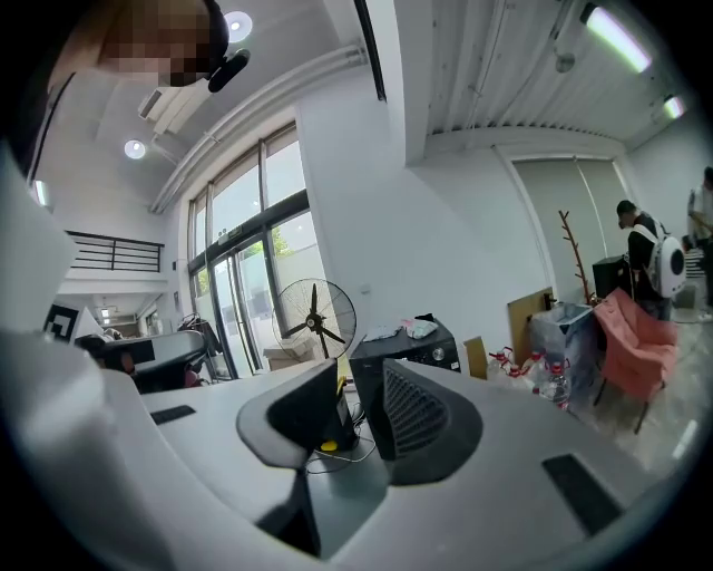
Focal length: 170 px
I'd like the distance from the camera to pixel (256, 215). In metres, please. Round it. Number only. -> 2.5
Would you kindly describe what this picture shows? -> A fisheye view from a gripper shows a bright white room with tall windows, a fan, a black machine, a pink chair, plastic bottles and a few people.
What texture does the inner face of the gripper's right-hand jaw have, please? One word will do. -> Ridged
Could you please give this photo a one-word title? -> Workspace
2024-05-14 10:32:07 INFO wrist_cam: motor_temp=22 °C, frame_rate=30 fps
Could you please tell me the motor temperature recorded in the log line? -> 22 °C
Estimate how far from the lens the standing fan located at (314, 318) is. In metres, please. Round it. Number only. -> 1.5
